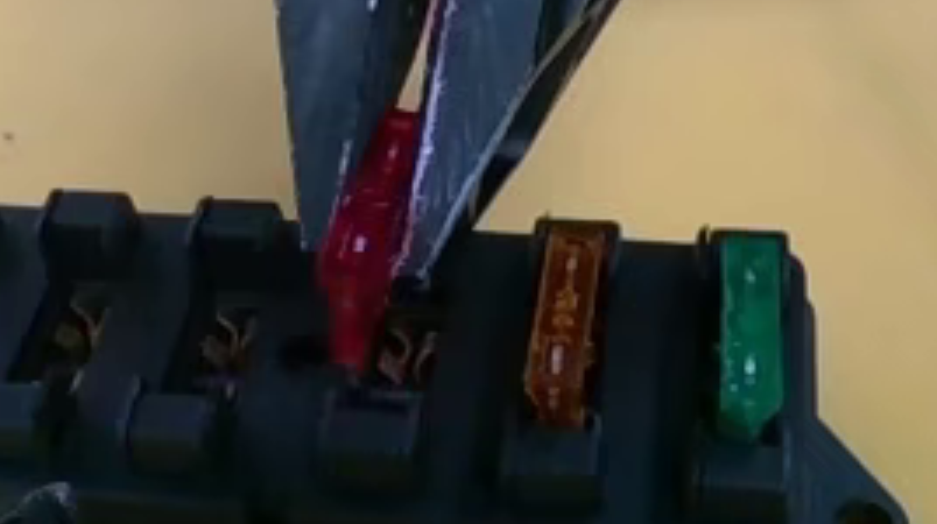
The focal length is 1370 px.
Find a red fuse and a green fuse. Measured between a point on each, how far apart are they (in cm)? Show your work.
Red fuse: at (361, 246), depth ≈ 12.2 cm
Green fuse: at (749, 347), depth ≈ 11.8 cm
Gap across the image ≈ 3.5 cm
Depth gap = 12.2 − 11.8 = 0.4 cm
Straight-line distance = √(gap across the image² + depth gap²) = √(3.5² + 0.4²) = 3.5 cm
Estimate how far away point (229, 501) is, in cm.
12.0
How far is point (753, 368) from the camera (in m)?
0.12
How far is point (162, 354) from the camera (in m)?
0.13
